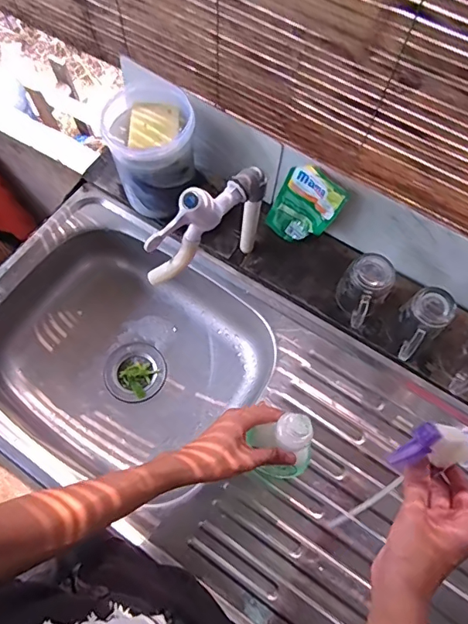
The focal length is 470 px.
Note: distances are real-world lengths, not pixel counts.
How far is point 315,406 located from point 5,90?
1.581 m

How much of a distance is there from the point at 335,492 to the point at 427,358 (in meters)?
0.241

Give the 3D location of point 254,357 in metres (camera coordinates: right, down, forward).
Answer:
(0.035, 0.079, 0.826)

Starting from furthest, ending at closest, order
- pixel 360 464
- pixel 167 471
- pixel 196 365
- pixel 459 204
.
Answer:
pixel 196 365 → pixel 459 204 → pixel 360 464 → pixel 167 471

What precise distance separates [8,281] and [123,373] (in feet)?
0.822

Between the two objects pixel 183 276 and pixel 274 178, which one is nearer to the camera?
pixel 274 178

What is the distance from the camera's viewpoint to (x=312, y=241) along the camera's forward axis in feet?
2.620

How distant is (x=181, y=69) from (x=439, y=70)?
0.453 metres

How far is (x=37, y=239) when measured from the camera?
2.604ft

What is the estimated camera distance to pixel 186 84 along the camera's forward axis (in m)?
0.863

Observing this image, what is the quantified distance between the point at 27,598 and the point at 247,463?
0.833 ft

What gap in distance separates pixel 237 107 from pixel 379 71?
300 mm

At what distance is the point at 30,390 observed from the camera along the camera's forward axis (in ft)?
2.671

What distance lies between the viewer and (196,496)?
64.3 cm

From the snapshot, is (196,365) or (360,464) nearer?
(360,464)

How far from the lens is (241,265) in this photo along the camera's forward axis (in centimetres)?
78.3

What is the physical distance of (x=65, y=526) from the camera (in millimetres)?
441

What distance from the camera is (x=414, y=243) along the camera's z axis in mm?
688

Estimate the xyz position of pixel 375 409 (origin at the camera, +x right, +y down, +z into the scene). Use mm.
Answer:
(207, 145, 705)

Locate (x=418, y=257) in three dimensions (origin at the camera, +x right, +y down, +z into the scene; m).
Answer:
(0.264, -0.078, 0.699)

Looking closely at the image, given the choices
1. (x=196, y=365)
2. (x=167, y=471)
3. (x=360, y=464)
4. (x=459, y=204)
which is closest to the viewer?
(x=167, y=471)

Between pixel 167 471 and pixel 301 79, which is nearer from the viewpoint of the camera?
pixel 167 471

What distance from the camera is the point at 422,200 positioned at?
0.771 metres
